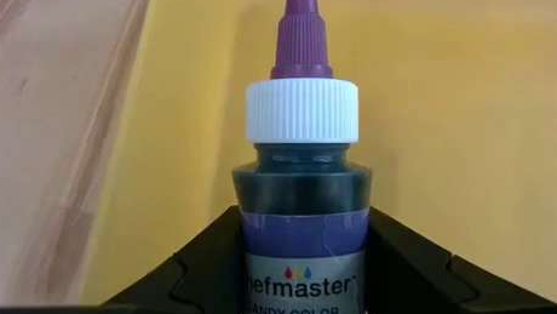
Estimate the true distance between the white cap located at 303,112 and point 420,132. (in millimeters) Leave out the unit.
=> 88
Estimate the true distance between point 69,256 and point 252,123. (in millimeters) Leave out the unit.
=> 97
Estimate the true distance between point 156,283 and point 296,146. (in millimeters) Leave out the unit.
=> 39
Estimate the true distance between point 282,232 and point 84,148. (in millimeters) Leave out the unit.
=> 109
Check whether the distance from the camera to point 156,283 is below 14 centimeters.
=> Yep
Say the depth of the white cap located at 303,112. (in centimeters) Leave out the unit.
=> 8.4
